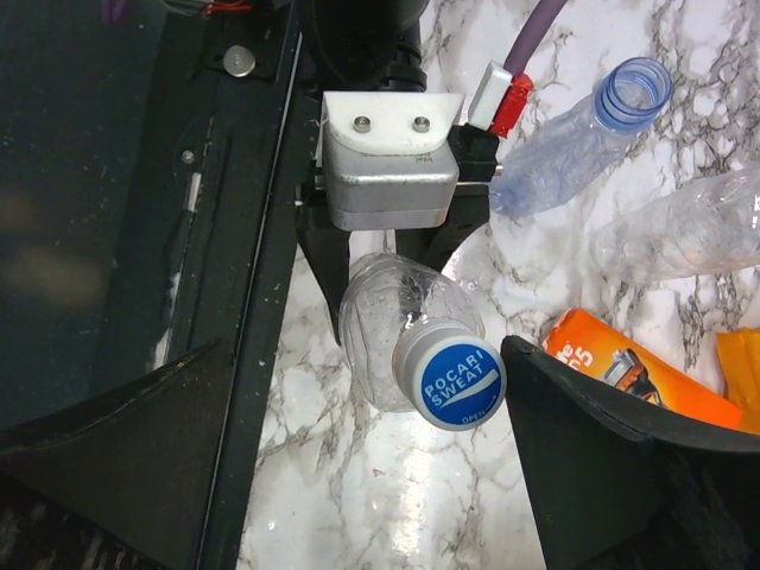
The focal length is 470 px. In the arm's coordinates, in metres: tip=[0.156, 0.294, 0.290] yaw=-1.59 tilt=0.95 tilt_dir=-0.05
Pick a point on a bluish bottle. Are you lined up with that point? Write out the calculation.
Bluish bottle: pixel (571, 149)
Where the gripper would land, going straight down: (364, 344)
Error right in the image ≈ 0.129 m
Error up in the image ≈ 0.113 m
Image right, in the arm's axes = (cos(yaw), sin(yaw)) = (cos(-1.59), sin(-1.59)) = (-0.019, -1.000)
Image up, in the arm's axes = (-sin(yaw), cos(yaw)) = (1.000, -0.019)
Move = error right · image right + error up · image up = 0.129 · (-0.019, -1.000) + 0.113 · (1.000, -0.019) = (0.111, -0.131) m
New position = tip + move = (0.156, 0.294) + (0.111, -0.131) = (0.267, 0.163) m
Length of the move = √(0.111² + (-0.131)²) = 0.172 m
Lined up (within 0.02 m)? 0.172 ≥ 0.02, so no
